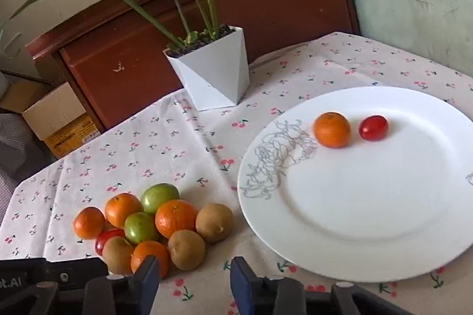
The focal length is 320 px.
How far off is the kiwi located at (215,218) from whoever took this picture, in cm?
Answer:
22.3cm
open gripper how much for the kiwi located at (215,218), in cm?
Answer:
2.7cm
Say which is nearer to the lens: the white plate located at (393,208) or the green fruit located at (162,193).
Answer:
The white plate
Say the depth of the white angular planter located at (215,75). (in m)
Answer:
0.353m
